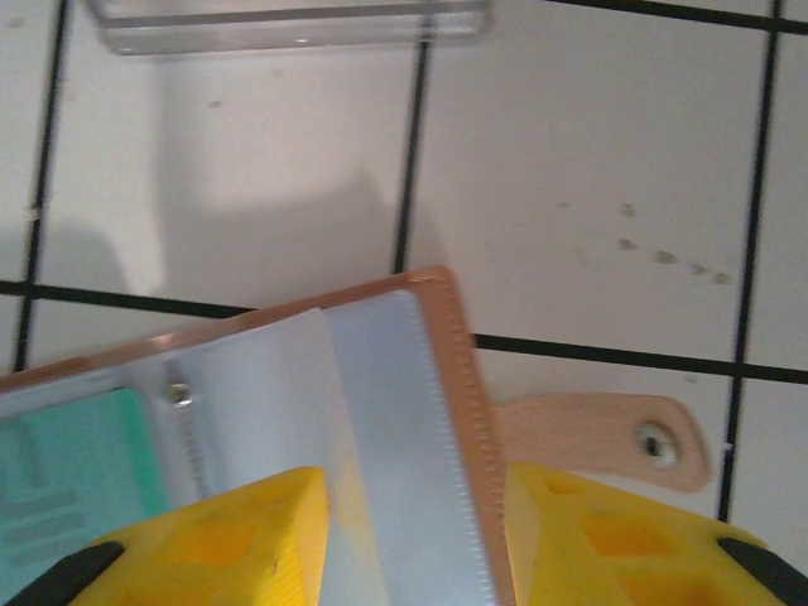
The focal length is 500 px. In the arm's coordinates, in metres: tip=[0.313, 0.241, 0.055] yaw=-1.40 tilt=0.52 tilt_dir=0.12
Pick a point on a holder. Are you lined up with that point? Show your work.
Holder: pixel (378, 379)
Where the gripper would land: (409, 442)
Gap right in the image ≈ -0.008 m
Gap up in the image ≈ 0.018 m
Image right, in the arm's axes = (cos(yaw), sin(yaw)) = (cos(-1.40), sin(-1.40)) = (0.170, -0.985)
Image up, in the arm's axes = (-sin(yaw), cos(yaw)) = (0.985, 0.170)
Move = gap right × image right + gap up × image up = -0.008 × (0.170, -0.985) + 0.018 × (0.985, 0.170) = (0.016, 0.011) m
Target = tip + move = (0.313, 0.241) + (0.016, 0.011) = (0.329, 0.252) m
Distance to move = √(0.016² + 0.011²) = 0.019 m
Lined up (within 0.02 m)? 0.019 < 0.02, so yes
